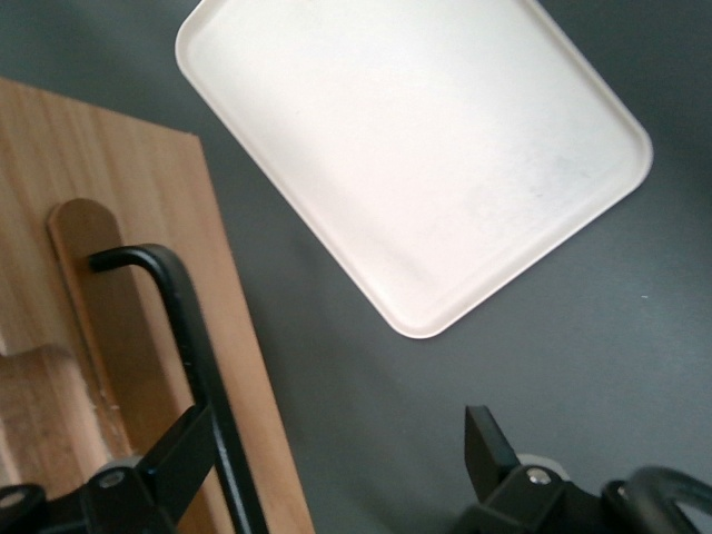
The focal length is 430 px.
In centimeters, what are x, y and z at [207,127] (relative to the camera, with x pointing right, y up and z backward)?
(-15.4, 14.1, -42.8)

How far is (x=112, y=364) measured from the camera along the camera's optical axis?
153 millimetres

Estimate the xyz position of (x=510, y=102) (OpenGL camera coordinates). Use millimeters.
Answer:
(129, 143, -370)

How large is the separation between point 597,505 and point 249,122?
0.411 metres

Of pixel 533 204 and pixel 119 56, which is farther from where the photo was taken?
pixel 119 56

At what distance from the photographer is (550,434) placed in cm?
41.2

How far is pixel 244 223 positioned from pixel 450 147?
0.216 metres

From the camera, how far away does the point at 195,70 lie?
42.1cm

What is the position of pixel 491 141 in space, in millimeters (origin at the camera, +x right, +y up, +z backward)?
(115, 111, -378)

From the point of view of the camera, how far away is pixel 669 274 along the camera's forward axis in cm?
36.8

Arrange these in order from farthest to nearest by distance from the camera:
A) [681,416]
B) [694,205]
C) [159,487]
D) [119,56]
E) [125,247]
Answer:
[119,56] > [681,416] > [694,205] > [125,247] > [159,487]

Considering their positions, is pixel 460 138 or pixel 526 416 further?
pixel 526 416

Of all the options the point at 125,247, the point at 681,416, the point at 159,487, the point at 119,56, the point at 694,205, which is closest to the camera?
the point at 159,487

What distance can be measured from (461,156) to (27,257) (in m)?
0.331

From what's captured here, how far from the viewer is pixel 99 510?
86 millimetres

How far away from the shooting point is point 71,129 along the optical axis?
172 millimetres

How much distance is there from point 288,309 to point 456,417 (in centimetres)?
20.2

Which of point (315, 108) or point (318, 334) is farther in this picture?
point (318, 334)

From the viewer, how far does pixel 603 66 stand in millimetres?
351

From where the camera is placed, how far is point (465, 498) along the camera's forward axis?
0.440 m

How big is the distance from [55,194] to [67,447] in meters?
0.089

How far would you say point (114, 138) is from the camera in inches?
7.60

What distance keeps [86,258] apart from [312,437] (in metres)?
0.364
